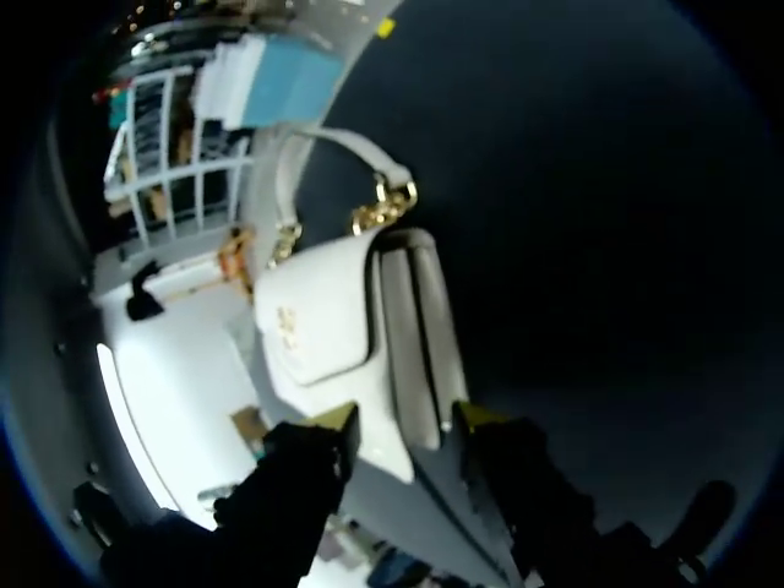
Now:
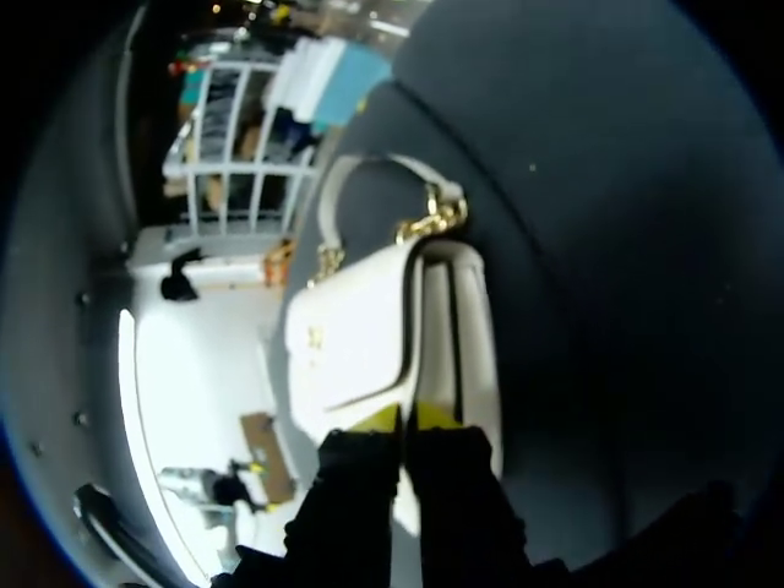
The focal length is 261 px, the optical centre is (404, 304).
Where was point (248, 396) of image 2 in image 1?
[229, 392]
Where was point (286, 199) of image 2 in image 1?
[228, 190]
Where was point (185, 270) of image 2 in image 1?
[146, 285]
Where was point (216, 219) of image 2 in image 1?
[164, 226]
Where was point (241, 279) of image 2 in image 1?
[200, 281]
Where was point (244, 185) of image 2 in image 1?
[185, 186]
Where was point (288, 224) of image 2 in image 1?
[235, 214]
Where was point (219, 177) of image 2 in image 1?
[160, 186]
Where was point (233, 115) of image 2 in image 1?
[163, 125]
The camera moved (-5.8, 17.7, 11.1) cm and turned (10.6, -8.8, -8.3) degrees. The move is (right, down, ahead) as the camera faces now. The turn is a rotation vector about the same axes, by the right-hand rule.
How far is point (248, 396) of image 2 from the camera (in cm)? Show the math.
Match in image 1: (229, 392)
Lens distortion: too large to triangulate
Depth by eye ≈ 225.9 cm
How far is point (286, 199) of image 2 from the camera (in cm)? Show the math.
Match in image 1: (228, 190)
Lens distortion: too large to triangulate
Depth by eye ≈ 307.3 cm
